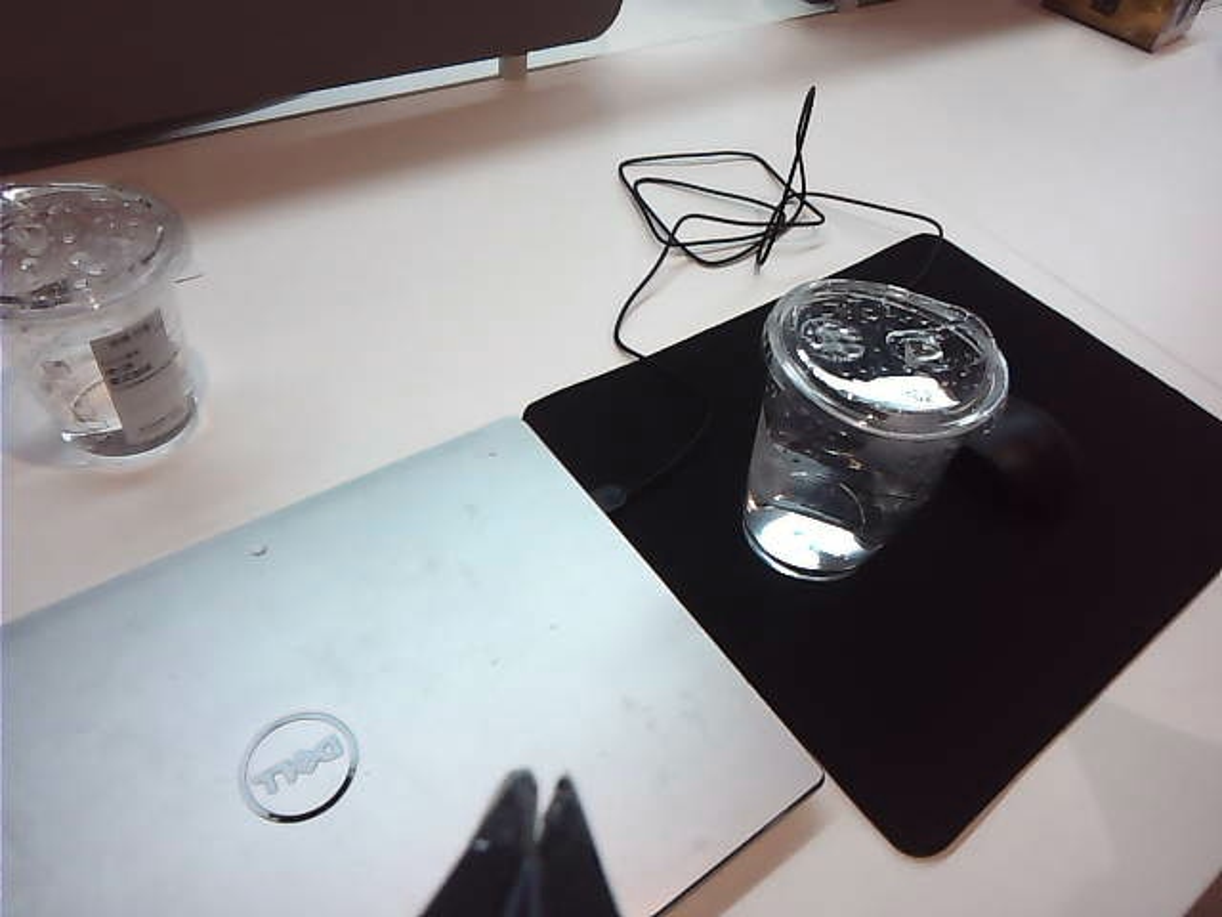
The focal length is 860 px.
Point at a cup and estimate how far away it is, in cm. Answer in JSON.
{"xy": [869, 430], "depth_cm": 32.5}
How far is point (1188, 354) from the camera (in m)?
0.580
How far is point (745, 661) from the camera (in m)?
0.383
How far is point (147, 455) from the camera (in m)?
0.422
